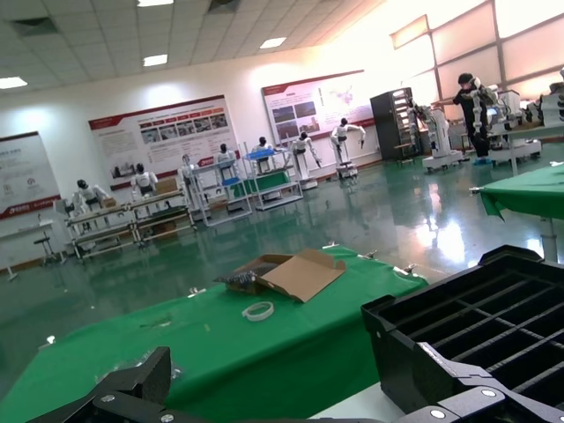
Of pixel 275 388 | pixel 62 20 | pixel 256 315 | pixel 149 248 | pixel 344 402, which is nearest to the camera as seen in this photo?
pixel 344 402

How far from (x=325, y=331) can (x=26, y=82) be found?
7.401 m

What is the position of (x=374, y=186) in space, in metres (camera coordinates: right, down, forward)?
(1.755, -0.432, 6.372)

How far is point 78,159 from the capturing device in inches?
273.46

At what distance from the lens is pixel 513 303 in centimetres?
56.0

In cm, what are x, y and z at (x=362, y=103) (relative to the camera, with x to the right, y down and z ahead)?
(200.7, -257.1, 834.9)

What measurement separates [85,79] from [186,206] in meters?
3.169

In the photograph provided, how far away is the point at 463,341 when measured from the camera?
1.617 feet

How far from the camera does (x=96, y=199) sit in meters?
6.441

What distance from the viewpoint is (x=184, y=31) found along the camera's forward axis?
5.680m

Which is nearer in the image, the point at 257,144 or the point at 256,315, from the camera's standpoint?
the point at 256,315

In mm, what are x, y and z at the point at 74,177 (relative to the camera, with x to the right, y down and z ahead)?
(-4159, -654, 6956)

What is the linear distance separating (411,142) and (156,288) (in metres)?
6.239

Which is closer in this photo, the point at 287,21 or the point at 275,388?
the point at 275,388

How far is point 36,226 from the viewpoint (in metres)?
6.584

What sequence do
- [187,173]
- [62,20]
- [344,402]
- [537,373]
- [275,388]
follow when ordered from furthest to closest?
[187,173] > [62,20] > [275,388] > [344,402] > [537,373]

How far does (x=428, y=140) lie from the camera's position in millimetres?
7585

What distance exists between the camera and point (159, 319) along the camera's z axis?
46.15 inches

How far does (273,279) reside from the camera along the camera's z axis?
43.89 inches

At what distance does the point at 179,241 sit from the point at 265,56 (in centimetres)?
453.2

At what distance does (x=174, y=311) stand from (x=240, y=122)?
688.0 centimetres

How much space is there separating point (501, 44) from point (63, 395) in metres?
7.907

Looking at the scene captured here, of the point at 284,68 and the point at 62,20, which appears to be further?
the point at 284,68
